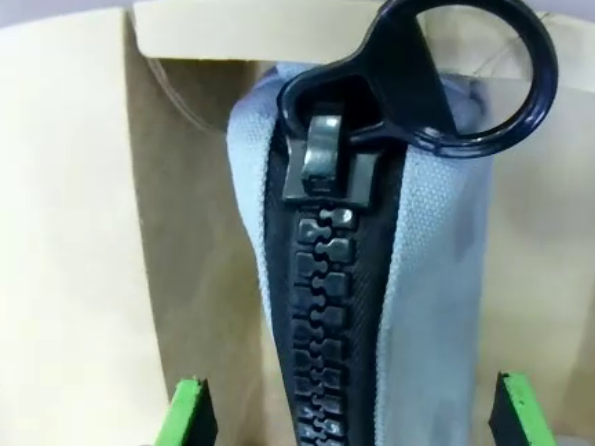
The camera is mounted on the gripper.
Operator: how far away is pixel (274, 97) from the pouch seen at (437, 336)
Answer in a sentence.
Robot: It comes to 7.9 centimetres.
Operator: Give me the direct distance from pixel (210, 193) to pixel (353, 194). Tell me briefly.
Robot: 7.5 centimetres or so.
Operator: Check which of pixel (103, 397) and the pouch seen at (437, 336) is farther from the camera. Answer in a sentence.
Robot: Pixel (103, 397) is the farther one.
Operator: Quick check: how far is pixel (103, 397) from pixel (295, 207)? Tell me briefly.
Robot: Estimated: 11.4 centimetres.
